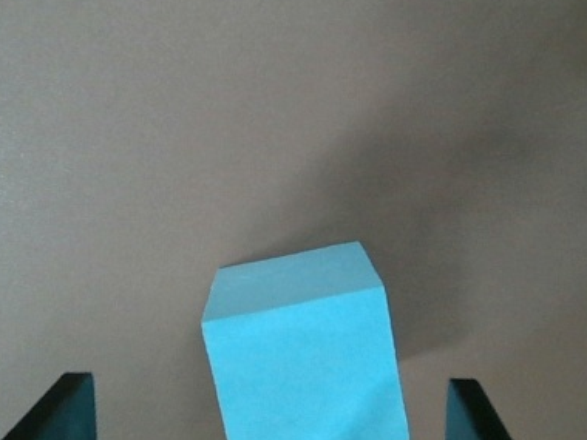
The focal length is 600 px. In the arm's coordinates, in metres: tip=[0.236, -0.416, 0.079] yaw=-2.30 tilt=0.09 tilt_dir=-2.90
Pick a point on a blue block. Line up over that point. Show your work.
Blue block: at (295, 328)
Where the gripper would land: (270, 357)
Offset right in the image ~ 0.008 m
Offset up in the image ~ 0.010 m
Image right, in the arm's axes = (cos(yaw), sin(yaw)) = (cos(-2.30), sin(-2.30)) = (-0.666, -0.746)
Image up, in the arm's axes = (-sin(yaw), cos(yaw)) = (0.746, -0.666)
Move = offset right * image right + offset up * image up = 0.008 * (-0.666, -0.746) + 0.010 * (0.746, -0.666) = (0.002, -0.013) m
Target = tip + move = (0.236, -0.416) + (0.002, -0.013) = (0.238, -0.429) m
Length of the move = sqrt(0.002**2 + (-0.013)**2) = 0.013 m
Lined up already (within 0.02 m)? 0.013 < 0.02, so yes
